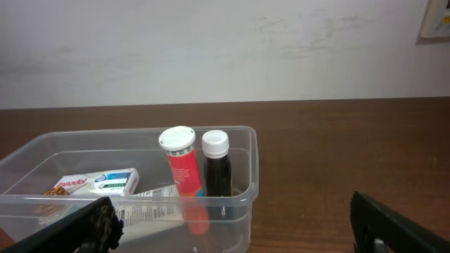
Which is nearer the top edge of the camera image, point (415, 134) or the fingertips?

Point (415, 134).

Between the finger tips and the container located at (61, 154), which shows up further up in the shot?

The container located at (61, 154).

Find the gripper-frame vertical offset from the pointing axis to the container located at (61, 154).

12.1 centimetres down.

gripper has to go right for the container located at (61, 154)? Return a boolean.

false

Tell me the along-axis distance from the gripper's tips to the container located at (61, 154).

23.7 centimetres forward.

